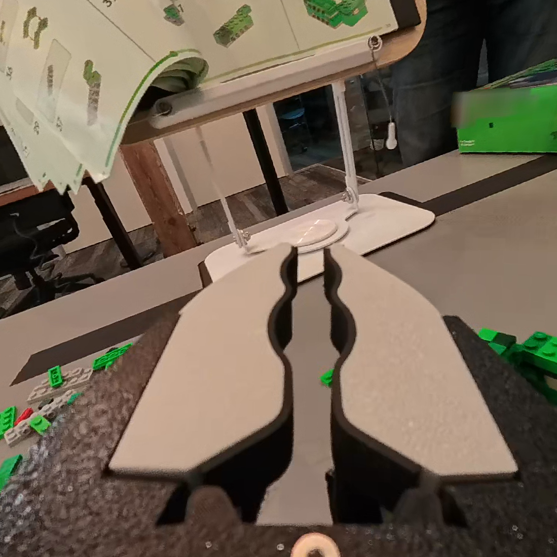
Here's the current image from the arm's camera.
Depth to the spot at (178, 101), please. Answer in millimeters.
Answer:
Maybe 330 millimeters.
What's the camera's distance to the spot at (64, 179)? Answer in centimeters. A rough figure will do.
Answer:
It's about 34 centimeters away.
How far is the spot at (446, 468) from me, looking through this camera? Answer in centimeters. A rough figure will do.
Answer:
Its depth is about 6 centimeters.
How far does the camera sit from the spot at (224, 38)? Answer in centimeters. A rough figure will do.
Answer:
It's about 34 centimeters away.
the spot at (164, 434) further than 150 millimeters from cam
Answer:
No.
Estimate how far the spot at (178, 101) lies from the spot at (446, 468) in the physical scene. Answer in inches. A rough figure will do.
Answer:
Around 13 inches.
